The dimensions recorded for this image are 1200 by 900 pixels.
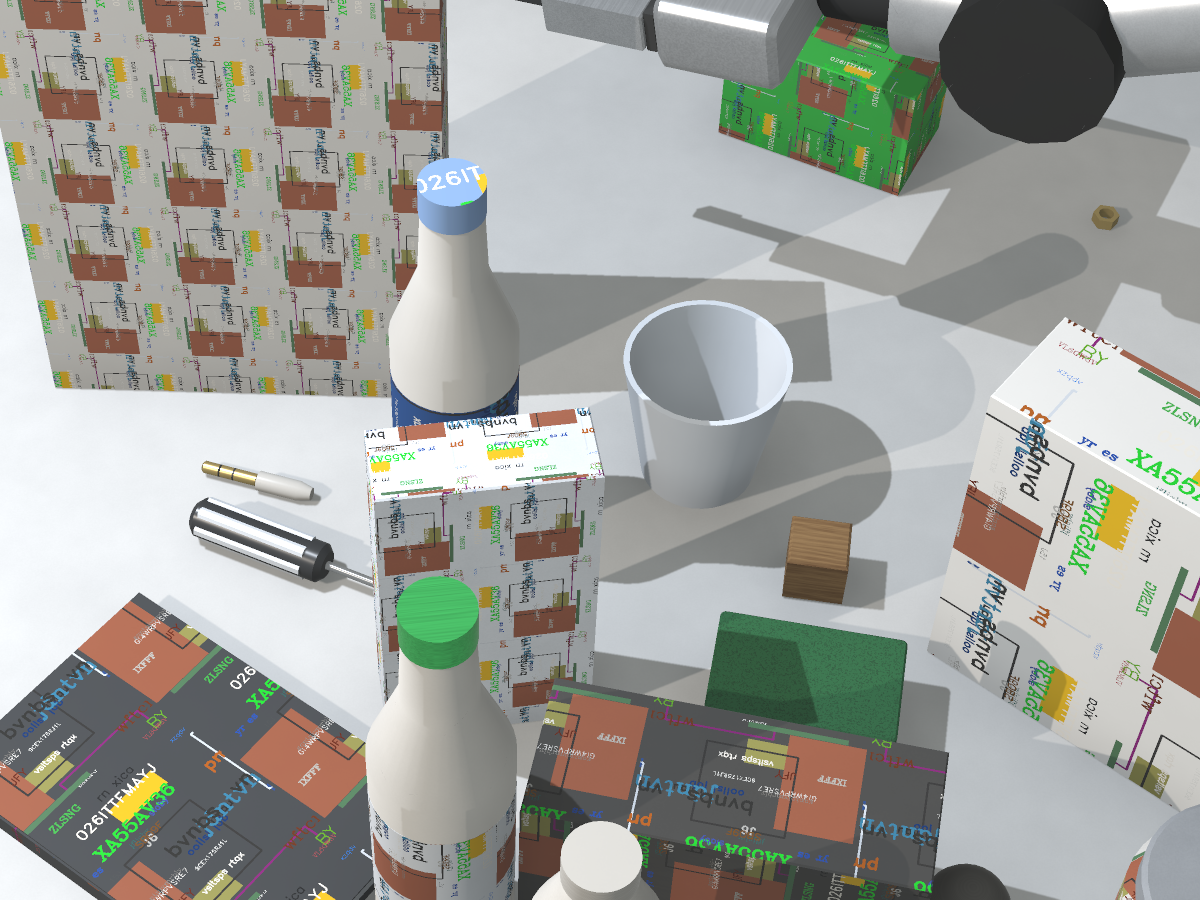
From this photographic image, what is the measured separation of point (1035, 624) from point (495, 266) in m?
0.387

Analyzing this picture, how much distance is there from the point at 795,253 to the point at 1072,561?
0.341 metres

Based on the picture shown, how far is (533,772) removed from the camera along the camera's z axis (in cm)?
97.0

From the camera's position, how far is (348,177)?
1.103m

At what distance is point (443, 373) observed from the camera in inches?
41.21

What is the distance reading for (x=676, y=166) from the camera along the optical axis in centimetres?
134.6

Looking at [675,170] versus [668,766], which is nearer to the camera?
[668,766]

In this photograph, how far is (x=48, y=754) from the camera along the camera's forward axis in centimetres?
106.0

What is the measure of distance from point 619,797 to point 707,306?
0.299 m

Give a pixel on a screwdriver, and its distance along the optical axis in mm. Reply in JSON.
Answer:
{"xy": [266, 541], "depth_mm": 1134}

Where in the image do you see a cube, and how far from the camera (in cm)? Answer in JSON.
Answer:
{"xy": [817, 560], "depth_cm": 112.7}

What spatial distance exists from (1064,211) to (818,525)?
304mm

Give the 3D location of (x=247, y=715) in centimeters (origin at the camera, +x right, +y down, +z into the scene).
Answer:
(-16.3, 12.3, 107.8)

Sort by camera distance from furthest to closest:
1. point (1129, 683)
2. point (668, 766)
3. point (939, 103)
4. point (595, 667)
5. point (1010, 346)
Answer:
point (939, 103) → point (1010, 346) → point (595, 667) → point (1129, 683) → point (668, 766)

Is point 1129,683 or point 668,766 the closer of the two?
point 668,766

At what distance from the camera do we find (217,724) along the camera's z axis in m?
1.074

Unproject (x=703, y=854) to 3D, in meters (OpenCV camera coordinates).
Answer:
(0.042, 0.166, 0.955)

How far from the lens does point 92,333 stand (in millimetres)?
1186

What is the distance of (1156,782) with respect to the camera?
1075mm
